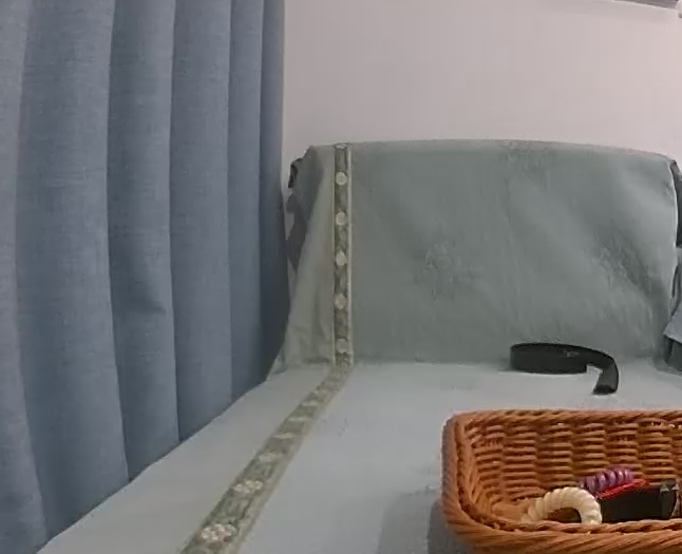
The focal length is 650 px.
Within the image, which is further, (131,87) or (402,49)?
(402,49)

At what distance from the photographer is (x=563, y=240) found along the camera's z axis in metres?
1.216

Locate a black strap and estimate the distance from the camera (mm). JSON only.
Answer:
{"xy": [563, 359], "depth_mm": 1071}

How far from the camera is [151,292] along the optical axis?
78.2 cm

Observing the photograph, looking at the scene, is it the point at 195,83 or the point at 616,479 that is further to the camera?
the point at 195,83

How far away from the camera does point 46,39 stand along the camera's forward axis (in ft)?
1.962

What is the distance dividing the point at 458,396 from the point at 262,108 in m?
0.813

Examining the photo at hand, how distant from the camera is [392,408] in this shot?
76.6cm

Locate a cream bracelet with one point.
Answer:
[563,504]

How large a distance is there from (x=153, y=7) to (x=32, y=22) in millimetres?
204

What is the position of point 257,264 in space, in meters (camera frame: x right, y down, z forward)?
(-0.169, -0.028, 1.308)

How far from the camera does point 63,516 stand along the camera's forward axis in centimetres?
60.6

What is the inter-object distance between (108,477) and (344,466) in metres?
0.290

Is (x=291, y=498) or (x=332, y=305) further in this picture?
(x=332, y=305)

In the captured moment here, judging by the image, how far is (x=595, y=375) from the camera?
966 millimetres

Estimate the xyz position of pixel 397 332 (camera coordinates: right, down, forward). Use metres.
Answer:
(0.106, 0.105, 1.215)

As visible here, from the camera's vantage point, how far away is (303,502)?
0.444 m

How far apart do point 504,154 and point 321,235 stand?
40.0cm

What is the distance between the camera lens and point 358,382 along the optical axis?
3.190 ft
